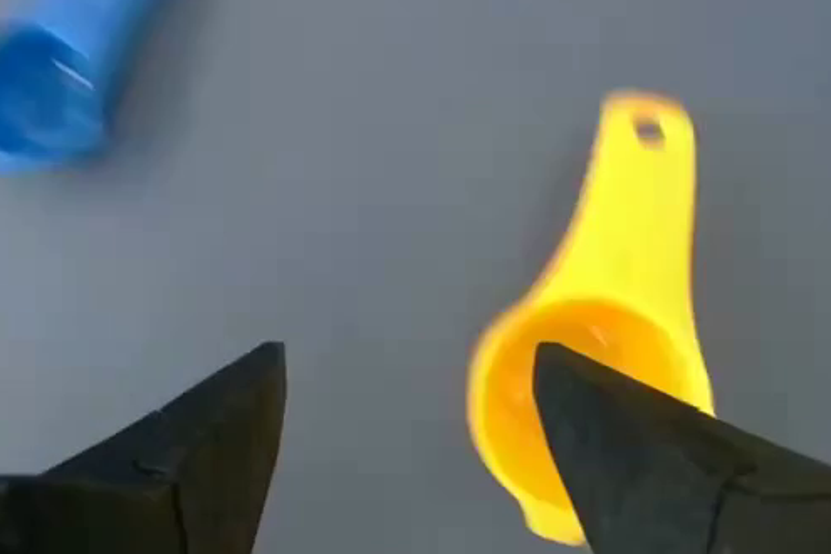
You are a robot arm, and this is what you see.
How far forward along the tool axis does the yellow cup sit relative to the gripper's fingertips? 2.4 inches.
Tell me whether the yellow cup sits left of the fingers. No.
